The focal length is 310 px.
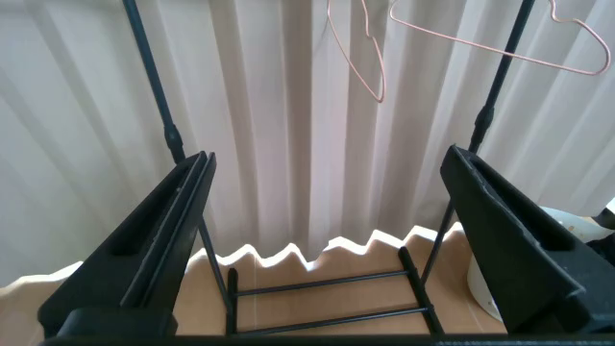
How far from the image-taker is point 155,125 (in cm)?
98.2

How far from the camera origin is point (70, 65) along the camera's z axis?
82.6cm

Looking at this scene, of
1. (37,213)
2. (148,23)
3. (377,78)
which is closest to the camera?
(148,23)

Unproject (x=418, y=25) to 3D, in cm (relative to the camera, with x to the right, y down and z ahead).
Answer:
(32.0, -40.7, 88.1)

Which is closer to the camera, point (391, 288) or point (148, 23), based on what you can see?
point (148, 23)

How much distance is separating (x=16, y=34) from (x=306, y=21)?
2.313 ft

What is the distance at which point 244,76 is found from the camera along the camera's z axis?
85.9 centimetres

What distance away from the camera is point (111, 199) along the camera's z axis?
114.7 centimetres

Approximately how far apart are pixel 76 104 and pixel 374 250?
1.245m

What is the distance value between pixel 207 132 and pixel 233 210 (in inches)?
14.92

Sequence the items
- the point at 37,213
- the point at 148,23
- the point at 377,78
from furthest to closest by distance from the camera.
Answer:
the point at 37,213 > the point at 377,78 > the point at 148,23

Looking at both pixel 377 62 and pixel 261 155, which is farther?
pixel 261 155

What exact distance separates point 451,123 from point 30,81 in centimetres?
130.0

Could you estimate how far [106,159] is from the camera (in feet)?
3.378

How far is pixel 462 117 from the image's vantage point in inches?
43.77

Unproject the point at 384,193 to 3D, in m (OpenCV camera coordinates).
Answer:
(0.337, 0.093, 1.319)

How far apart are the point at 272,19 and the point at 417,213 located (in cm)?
102.4

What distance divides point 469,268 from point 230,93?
3.674ft

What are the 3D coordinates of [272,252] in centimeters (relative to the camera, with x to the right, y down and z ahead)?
(-13.9, 35.7, 139.7)

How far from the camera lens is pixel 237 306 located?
125.9 cm

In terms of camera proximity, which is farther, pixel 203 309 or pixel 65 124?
pixel 203 309

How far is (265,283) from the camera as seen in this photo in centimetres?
133.9

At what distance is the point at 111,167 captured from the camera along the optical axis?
3.450 feet
